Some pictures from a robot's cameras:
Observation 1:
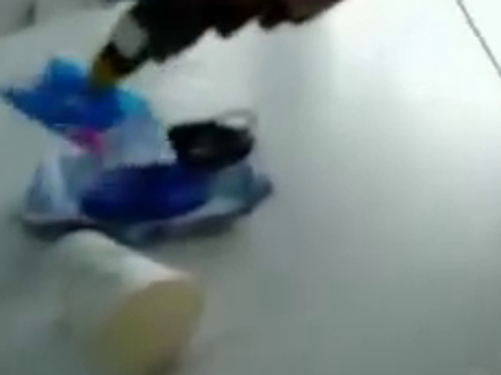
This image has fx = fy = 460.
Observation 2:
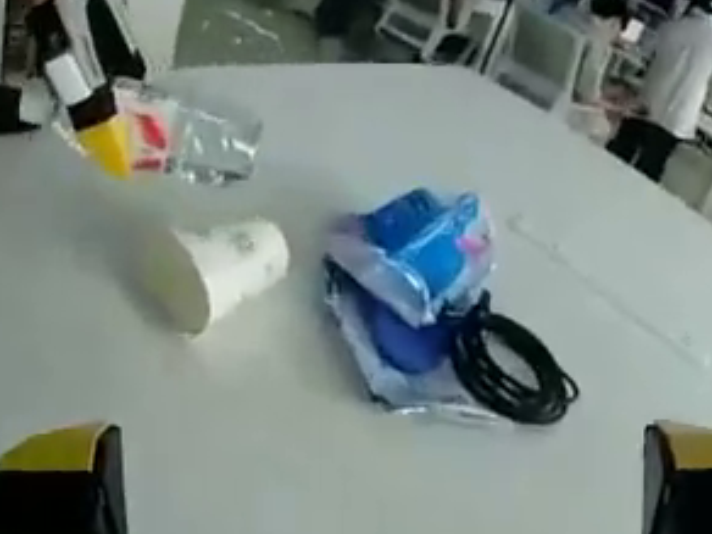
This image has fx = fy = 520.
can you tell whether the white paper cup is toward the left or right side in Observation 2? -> left
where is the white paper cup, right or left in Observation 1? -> left
